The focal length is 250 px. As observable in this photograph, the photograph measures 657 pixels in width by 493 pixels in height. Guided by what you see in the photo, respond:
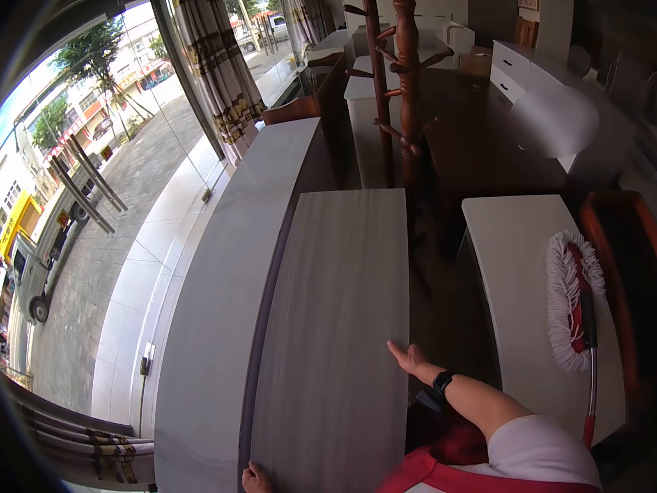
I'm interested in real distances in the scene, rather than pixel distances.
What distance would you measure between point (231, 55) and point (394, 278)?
6.765 feet

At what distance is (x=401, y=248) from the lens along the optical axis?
0.720 metres

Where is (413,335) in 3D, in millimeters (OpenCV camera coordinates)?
(485, 529, 1369)

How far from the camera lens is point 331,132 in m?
1.285

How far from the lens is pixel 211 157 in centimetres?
239.5

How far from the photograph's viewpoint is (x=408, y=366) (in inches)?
19.77

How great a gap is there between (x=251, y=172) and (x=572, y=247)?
2529 mm

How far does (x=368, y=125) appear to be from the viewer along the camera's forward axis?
1.113 meters

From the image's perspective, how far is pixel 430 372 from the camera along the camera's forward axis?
45.3 cm

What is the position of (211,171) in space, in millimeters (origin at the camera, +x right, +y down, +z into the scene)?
(-1158, -709, 2218)

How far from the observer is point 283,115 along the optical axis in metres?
1.268

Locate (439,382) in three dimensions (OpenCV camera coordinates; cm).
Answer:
(20.5, 26.8, 40.8)

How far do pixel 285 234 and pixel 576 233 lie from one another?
1.008 m

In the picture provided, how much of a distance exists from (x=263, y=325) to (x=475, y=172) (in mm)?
1404

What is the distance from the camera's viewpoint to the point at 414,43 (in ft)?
1.567

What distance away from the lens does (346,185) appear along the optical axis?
1.598m
